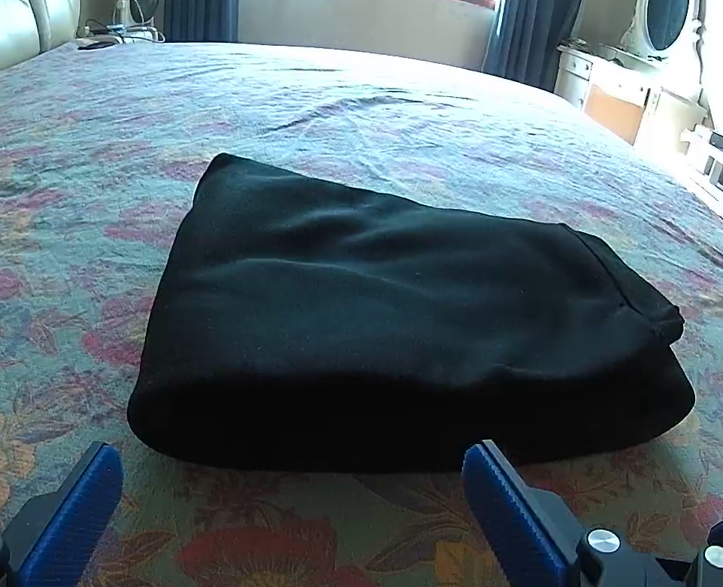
Judging by eye, the spot at pixel (x=498, y=515) is 0.094 m from the camera.
The spot at pixel (x=104, y=15) has a depth from the camera of 1.949 m.
The camera depth at the spot at pixel (x=608, y=373) is 0.206 m.
The estimated depth of the spot at pixel (x=240, y=305) from the camera is 0.194 m.
In the real scene, the spot at pixel (x=104, y=15) and the spot at pixel (x=240, y=305) are separated by 2.721 m, point to point.
